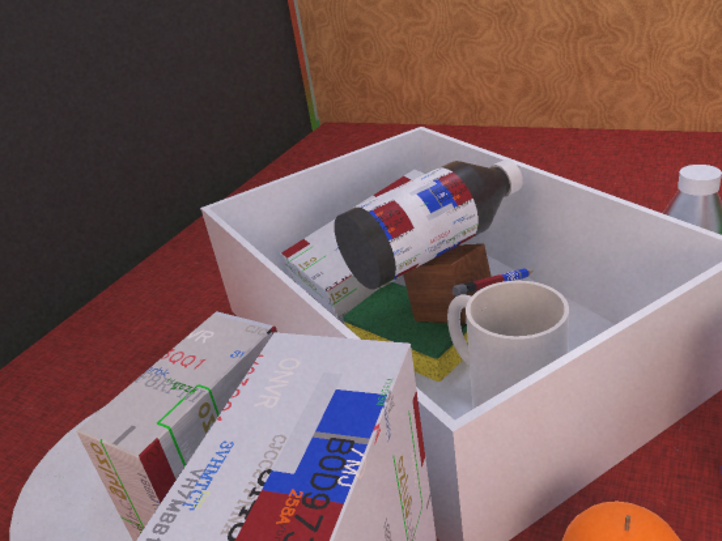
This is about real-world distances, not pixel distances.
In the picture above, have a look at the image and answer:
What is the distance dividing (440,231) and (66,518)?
34.9 centimetres

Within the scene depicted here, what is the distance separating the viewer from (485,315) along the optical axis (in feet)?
1.626

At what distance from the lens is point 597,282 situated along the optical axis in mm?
584

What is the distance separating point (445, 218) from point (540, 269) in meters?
0.164

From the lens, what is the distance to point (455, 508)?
0.383 meters

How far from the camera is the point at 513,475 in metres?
0.393

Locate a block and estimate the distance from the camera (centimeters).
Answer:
(442, 278), 53.9 centimeters

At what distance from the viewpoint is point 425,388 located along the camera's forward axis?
54.9 centimetres

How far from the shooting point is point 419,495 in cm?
30.8

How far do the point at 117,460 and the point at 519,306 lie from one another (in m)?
0.319

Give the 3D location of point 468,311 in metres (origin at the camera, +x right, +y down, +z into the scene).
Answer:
(0.075, 0.029, 0.465)

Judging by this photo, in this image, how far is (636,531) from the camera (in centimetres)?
34.6

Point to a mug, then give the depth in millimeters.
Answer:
[509,318], 504 millimeters

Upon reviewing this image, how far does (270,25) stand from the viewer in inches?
42.03

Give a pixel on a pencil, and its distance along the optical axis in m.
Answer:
(480,284), 0.529 m

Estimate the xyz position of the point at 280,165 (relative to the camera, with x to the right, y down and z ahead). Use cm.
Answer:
(-12.3, -16.1, 102.7)
